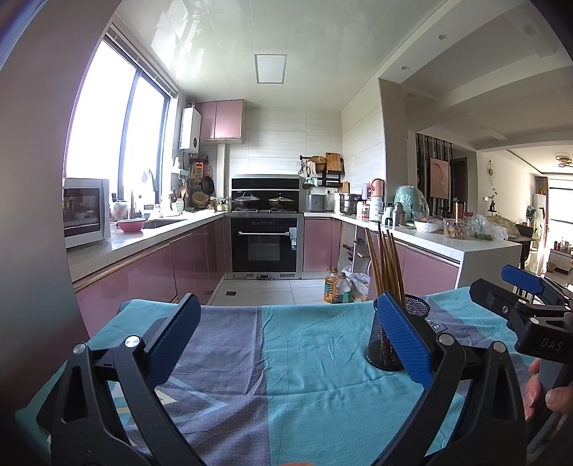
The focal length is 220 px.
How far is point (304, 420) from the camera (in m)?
0.18
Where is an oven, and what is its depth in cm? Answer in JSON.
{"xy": [265, 241], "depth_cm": 246.7}
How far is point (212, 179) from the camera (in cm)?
277.2
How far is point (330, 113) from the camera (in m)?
2.80
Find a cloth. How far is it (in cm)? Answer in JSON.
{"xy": [265, 385], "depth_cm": 23.6}
